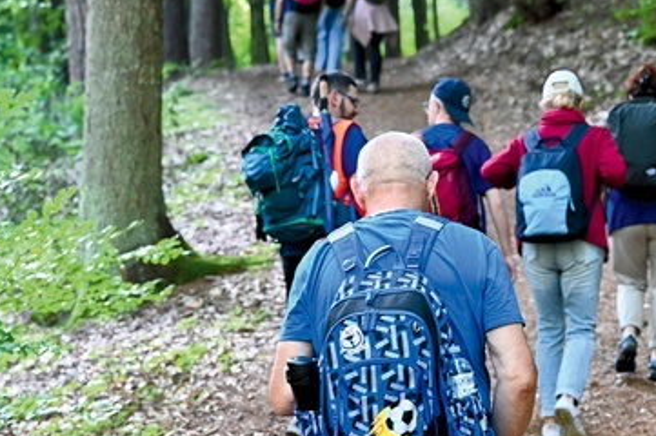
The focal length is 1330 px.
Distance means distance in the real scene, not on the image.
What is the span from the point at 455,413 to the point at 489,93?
1674 cm

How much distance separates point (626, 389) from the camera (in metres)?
8.30

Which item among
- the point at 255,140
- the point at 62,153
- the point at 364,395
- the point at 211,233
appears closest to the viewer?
the point at 364,395

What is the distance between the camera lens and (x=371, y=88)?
19902 millimetres

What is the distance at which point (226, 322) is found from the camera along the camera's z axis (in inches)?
399

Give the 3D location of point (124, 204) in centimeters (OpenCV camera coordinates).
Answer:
(-159, -11, 1048)

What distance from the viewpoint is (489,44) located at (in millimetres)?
23003

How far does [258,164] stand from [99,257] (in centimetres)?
106

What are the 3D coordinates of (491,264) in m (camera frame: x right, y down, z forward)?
(0.42, 0.12, 3.38)

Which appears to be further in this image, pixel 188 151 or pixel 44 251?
pixel 188 151

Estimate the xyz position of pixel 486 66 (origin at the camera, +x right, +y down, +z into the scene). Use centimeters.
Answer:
(256, -246, 2157)

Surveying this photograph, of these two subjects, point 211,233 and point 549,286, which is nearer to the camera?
point 549,286

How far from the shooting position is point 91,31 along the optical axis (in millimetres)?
10536

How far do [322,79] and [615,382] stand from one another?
9.28 ft

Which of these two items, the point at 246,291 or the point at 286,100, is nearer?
the point at 246,291

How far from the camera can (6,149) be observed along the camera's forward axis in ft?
50.8

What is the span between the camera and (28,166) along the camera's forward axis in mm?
15015

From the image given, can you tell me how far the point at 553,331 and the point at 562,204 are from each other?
0.83 metres

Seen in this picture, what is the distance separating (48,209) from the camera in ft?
22.5

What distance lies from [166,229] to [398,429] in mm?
7916

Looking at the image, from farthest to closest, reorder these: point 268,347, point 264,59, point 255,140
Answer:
point 264,59 → point 268,347 → point 255,140

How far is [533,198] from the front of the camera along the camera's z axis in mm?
7103

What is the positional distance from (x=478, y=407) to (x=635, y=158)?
203 inches
